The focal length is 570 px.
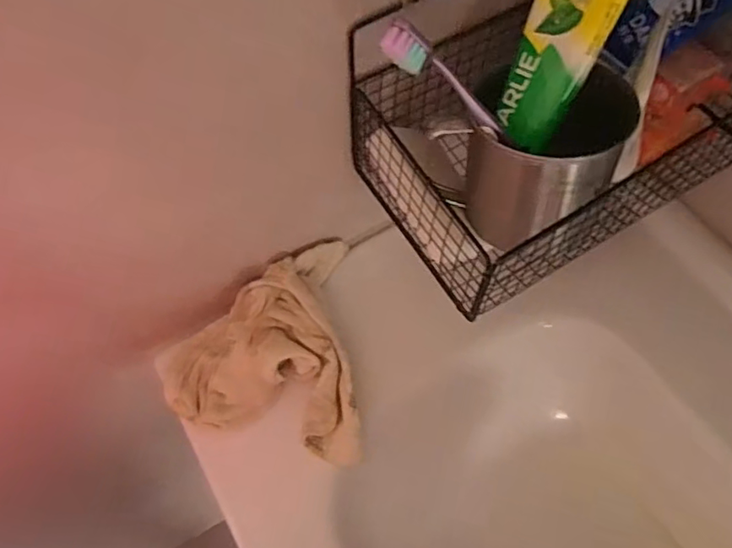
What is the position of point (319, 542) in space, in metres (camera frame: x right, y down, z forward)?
(-0.036, 0.208, 0.439)

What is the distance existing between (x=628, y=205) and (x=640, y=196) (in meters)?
0.01

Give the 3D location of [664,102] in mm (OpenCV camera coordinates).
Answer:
(213, -123, 411)

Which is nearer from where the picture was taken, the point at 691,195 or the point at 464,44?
the point at 464,44

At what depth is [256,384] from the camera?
0.44m

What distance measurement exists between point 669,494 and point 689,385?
10.7cm

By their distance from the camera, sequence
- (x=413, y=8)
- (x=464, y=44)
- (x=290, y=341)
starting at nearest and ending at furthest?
(x=413, y=8) < (x=464, y=44) < (x=290, y=341)

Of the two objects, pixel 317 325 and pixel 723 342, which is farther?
pixel 723 342

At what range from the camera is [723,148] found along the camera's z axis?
1.404ft

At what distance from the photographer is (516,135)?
0.35 meters

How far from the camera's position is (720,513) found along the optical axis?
510 mm

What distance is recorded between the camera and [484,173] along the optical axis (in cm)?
35.7

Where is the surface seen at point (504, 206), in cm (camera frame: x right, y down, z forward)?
(8.8, -4.3, 36.4)

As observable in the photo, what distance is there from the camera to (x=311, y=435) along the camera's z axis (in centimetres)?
44.9

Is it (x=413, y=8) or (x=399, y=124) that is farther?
(x=399, y=124)

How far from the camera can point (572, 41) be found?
0.32 metres

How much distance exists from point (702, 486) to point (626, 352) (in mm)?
142

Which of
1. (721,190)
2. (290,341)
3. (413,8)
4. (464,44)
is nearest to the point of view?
(413,8)

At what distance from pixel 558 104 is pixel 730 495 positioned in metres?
0.40

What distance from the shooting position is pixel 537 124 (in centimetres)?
34.1

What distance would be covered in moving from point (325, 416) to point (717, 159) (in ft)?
1.16

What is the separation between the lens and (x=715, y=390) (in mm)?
507

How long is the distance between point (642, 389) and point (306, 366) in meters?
0.31
